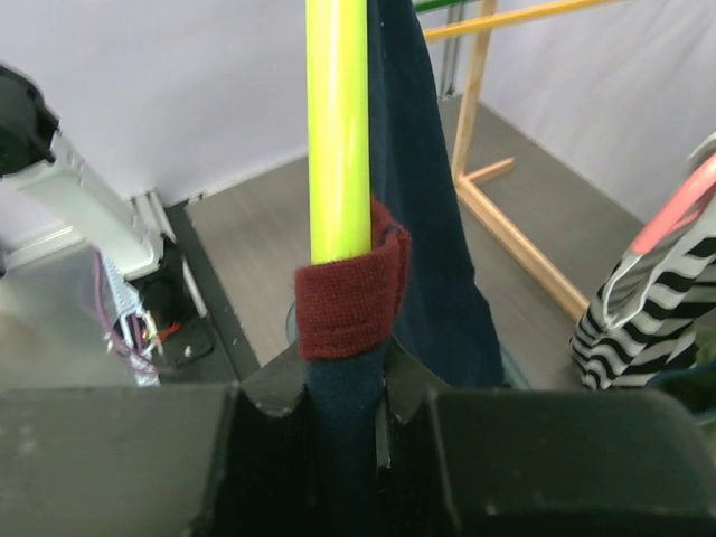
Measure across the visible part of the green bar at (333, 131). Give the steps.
Physical size: about 1.1 cm
Edges: (309, 132), (367, 131)
Size in the image = sqrt((367 - 309)^2 + (132 - 131)^2) = 58 px
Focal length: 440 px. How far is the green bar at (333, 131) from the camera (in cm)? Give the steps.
Depth = focal length * physical size / size in the image = 440 * 1.1 / 58 = 8.3 cm
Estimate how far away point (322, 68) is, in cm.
8.0
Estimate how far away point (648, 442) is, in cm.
3.1
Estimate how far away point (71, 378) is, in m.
0.656
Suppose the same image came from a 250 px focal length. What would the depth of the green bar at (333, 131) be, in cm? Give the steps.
Depth = focal length * physical size / size in the image = 250 * 1.1 / 58 = 4.7 cm
